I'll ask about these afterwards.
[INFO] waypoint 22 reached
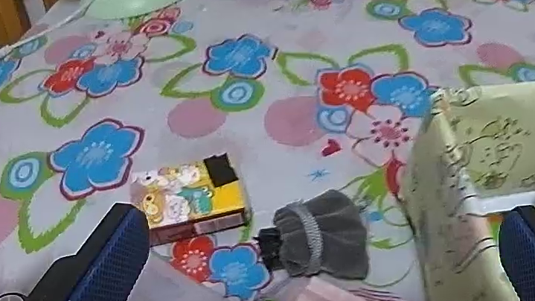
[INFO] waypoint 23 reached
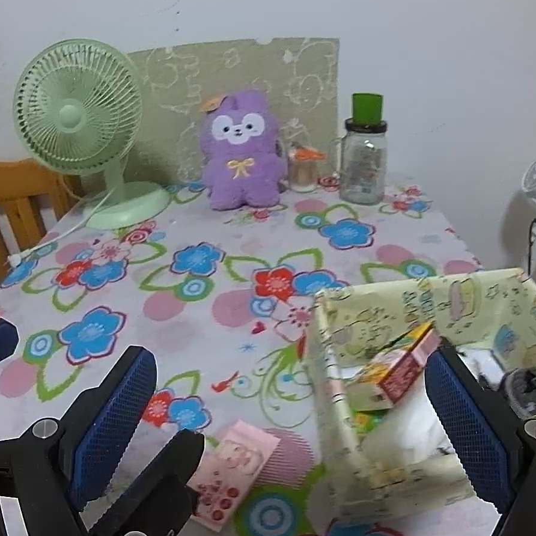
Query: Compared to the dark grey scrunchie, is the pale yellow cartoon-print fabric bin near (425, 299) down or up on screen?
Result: up
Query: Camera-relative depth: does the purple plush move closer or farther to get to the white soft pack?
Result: closer
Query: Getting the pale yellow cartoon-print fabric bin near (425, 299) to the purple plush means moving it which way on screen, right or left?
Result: left
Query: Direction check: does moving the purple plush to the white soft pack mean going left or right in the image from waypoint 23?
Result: right
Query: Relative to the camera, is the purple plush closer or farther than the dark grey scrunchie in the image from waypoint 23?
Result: farther
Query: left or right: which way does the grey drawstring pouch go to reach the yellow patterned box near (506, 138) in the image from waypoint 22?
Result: right
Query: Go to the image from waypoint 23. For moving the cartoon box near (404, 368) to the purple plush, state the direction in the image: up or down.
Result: up
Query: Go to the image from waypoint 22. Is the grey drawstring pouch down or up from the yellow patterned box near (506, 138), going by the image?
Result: down
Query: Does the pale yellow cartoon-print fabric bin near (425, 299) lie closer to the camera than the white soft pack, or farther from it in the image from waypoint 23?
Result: farther
